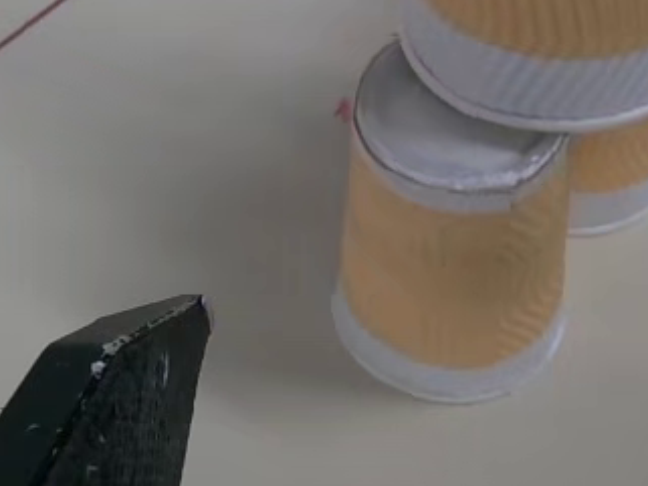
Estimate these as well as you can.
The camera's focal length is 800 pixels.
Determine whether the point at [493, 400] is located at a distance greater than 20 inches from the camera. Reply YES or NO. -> NO
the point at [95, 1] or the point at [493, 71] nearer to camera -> point at [493, 71]
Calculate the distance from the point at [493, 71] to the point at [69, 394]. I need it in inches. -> 4.6
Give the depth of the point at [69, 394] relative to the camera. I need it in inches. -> 2.8
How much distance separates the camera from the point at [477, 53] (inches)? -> 6.4
